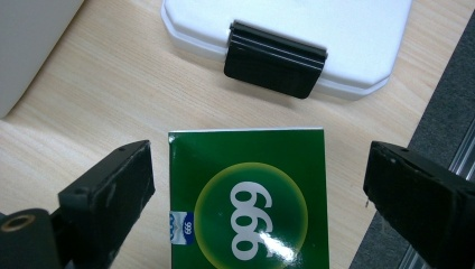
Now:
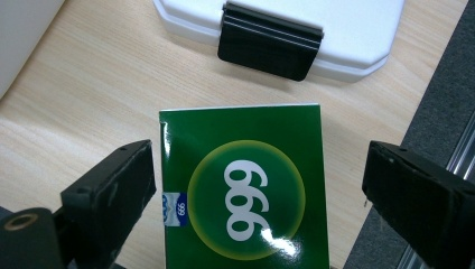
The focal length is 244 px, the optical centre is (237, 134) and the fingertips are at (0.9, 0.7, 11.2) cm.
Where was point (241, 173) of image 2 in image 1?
[246, 194]
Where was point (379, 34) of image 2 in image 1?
[381, 56]
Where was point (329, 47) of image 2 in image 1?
[333, 67]
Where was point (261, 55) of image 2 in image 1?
[266, 73]
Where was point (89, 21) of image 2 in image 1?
[98, 35]
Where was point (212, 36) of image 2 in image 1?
[219, 53]
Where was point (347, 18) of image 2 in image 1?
[351, 40]
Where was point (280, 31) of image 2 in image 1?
[286, 52]
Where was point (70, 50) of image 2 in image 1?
[79, 63]
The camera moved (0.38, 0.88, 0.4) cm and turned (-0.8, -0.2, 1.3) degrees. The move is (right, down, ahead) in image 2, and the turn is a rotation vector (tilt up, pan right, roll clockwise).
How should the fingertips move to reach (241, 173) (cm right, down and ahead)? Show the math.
In image 1: (246, 194)
Lens distortion: small
With the camera's turn undone = (246, 194) rotated by (0.8, 0.2, -1.3) degrees = (248, 190)
Shift in y = 190 - 173 = 17 px
Pixels from centre = 190 - 134 = 56 px
Depth = (focal length * move down - pixels from centre * move ahead) / shift = (244 * 0.88 - 56 * 0.4) / 17 = (214.72 - 22.4) / 17 = 192.32 / 17 = 11.3 cm
Right of the camera = (x - centre x) * depth / focal length = (241 - 237) * 11.3 / 244 = 0.2 cm
Down from the camera = (y - centre y) * depth / focal length = (173 - 134) * 11.3 / 244 = 1.8 cm
From the fingertips = (right, down, depth) - fingertips = (0.2, 1.8, 11.3) - (0.9, 0.7, 11.2) = (-0.7, 1.1, 0.1) cm
Would the fingertips close on that exact spot? maybe
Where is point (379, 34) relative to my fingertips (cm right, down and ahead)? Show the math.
In image 1: (381, 56)
Lens distortion: small
With the camera's turn undone = (381, 56) rotated by (0.8, 0.2, -1.3) degrees = (381, 49)
Shift in y = 49 - 34 = 15 px
Pixels from centre = 49 - 134 = -85 px
Depth = (focal length * move down - pixels from centre * move ahead) / shift = (244 * 0.88 - (-85) * 0.4) / 15 = (214.72 - (-34)) / 15 = 248.72 / 15 = 16.6 cm
Right of the camera ~ 9.8 cm
Down from the camera ~ -6.9 cm
From the fingertips = (right, down, depth) - fingertips = (9.8, -6.9, 16.6) - (0.9, 0.7, 11.2) = (8.9, -7.6, 5.4) cm
Would the fingertips close on that exact spot? no
